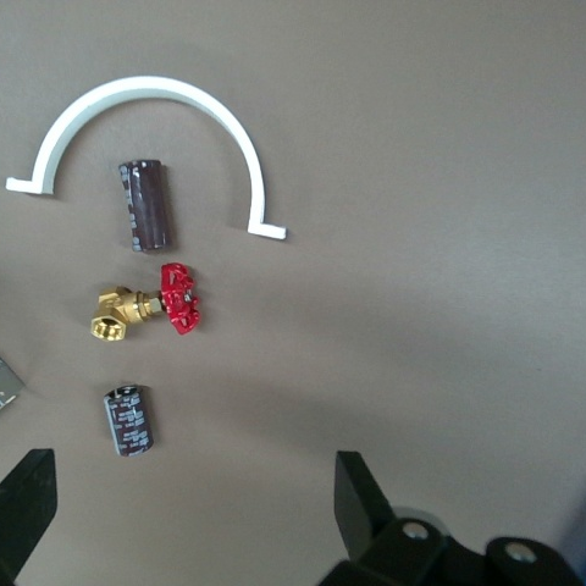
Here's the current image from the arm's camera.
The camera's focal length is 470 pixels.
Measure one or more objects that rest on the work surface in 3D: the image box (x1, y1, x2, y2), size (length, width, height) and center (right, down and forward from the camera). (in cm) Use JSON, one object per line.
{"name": "white plastic arch bracket", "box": [6, 76, 287, 239], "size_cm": [19.4, 9.2, 2.5], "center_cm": [-9.4, -10.0, 32.5]}
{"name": "brass valve", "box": [90, 262, 200, 341], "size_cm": [7.7, 4.8, 4.7], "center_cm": [-10.7, 0.6, 33.0]}
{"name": "cylindrical capacitor", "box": [104, 386, 153, 457], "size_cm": [4.8, 2.7, 2.8], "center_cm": [-12.4, 9.7, 35.2]}

